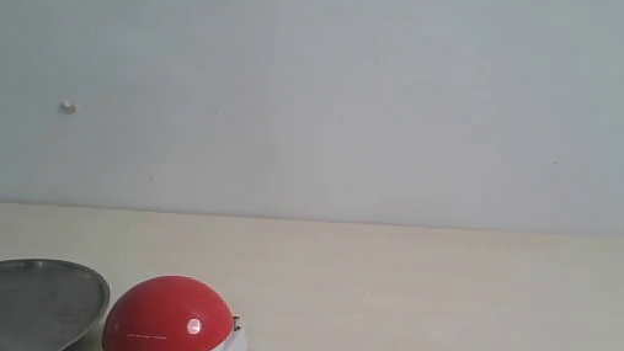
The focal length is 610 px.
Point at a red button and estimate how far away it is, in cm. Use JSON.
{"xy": [170, 319], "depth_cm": 40.8}
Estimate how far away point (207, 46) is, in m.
0.642
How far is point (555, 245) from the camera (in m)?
0.642
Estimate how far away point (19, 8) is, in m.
0.664
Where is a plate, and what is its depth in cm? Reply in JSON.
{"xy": [11, 313], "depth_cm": 53.7}
